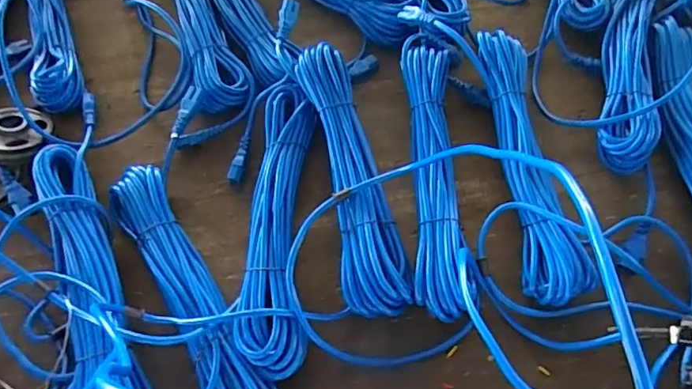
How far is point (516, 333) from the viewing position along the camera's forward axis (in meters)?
0.559

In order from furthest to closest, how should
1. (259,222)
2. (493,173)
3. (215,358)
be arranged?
(493,173) → (259,222) → (215,358)

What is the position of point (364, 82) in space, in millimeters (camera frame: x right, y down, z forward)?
(27, -156, 713)

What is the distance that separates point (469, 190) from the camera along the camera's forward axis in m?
0.651

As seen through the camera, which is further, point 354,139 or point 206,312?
point 354,139

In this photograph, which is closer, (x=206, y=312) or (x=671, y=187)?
(x=206, y=312)

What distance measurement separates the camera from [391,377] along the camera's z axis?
21.60 inches

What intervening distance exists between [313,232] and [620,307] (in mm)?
399

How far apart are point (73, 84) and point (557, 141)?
2.176ft

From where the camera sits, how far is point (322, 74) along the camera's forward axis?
65.0cm

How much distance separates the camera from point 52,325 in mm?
588

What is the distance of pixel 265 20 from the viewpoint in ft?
2.453

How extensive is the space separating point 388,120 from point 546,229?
24.8 cm

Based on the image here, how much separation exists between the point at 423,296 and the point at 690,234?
0.338 metres

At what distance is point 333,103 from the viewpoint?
639 mm

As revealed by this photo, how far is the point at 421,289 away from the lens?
1.780ft

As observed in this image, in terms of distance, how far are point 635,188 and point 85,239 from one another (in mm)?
658

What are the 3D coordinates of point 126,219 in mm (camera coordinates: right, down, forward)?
(-262, 30, 622)

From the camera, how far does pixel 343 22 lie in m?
0.791

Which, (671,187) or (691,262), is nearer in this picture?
(691,262)

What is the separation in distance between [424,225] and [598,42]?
1.246 feet

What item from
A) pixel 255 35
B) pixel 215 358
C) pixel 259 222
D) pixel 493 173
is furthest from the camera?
pixel 255 35

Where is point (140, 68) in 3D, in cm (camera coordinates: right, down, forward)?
(-30.5, -18.7, 76.7)
